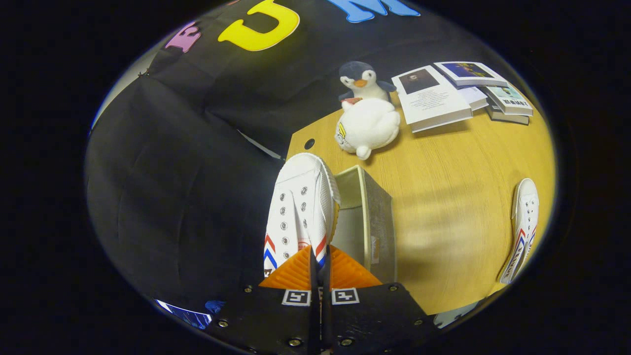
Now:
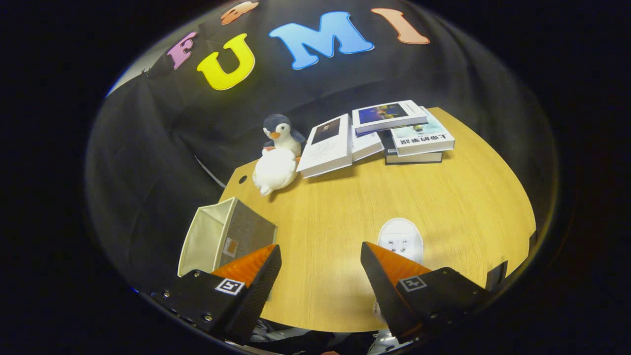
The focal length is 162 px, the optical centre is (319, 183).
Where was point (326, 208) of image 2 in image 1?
[455, 169]
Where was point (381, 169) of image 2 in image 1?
[490, 125]
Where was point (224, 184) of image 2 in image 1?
[279, 155]
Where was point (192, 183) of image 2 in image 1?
[242, 161]
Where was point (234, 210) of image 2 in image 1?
[369, 184]
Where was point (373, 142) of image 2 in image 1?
[482, 96]
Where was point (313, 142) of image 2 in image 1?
[408, 92]
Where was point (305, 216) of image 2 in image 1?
[433, 180]
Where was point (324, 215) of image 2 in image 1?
[455, 177]
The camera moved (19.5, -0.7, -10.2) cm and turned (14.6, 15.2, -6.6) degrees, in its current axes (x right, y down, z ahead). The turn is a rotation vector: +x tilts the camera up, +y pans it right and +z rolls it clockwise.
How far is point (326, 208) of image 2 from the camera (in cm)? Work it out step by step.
Match in image 1: (455, 169)
Lens distortion: too large to triangulate
Depth ≈ 42.2 cm
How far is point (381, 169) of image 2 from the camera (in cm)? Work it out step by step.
Match in image 1: (490, 125)
Lens distortion: too large to triangulate
Depth ≈ 43.1 cm
